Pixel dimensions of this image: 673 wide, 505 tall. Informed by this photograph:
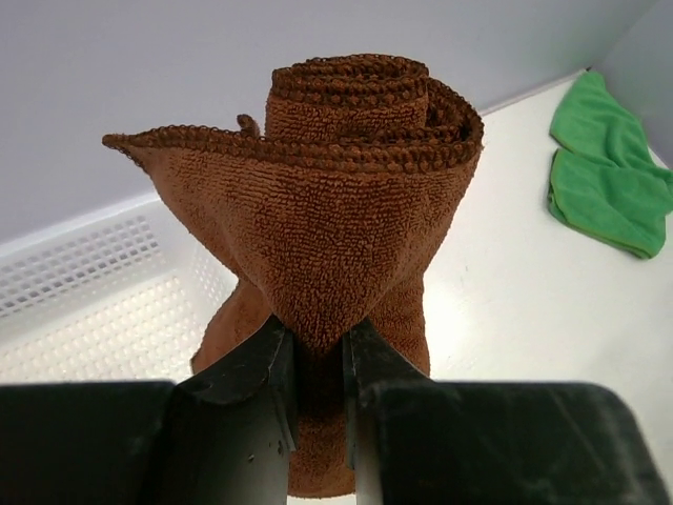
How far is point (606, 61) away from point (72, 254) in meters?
0.91

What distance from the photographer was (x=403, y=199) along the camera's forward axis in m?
0.10

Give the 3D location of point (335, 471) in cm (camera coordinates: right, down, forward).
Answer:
(-0.1, 5.9, 11.3)

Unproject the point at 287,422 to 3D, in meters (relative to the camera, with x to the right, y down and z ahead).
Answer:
(-0.011, 0.036, 0.090)

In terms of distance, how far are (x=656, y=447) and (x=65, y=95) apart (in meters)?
0.70

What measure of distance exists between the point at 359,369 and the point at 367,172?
42 mm

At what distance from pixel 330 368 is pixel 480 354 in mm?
444

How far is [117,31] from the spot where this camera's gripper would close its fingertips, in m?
0.21

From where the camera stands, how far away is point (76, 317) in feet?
1.41

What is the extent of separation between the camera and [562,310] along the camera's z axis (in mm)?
551

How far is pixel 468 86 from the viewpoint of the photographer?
562 mm

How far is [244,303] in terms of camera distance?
0.447 ft

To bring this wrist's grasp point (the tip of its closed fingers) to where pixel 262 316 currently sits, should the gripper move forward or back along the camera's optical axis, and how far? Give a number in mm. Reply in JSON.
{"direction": "back", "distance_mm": 22}

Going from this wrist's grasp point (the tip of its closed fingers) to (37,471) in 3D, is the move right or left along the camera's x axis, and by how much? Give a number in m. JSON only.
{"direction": "left", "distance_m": 0.016}

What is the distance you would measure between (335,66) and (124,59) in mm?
215

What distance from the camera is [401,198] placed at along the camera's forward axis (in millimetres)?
96

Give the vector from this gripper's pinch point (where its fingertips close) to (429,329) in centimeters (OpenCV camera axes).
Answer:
(11.6, 7.1, 35.5)

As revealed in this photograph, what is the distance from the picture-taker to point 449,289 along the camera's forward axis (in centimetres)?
53.1

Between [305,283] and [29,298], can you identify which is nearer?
[305,283]

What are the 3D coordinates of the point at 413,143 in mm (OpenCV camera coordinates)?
(18, -28, 98)

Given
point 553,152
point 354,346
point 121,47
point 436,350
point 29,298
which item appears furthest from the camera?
point 553,152

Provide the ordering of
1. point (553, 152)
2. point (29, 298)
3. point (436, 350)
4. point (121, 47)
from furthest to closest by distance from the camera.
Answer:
point (553, 152), point (436, 350), point (29, 298), point (121, 47)

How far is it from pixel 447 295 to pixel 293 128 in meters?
0.46

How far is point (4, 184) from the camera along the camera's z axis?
0.29 meters

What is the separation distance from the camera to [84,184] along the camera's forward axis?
0.34 m

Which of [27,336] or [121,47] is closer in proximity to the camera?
[121,47]
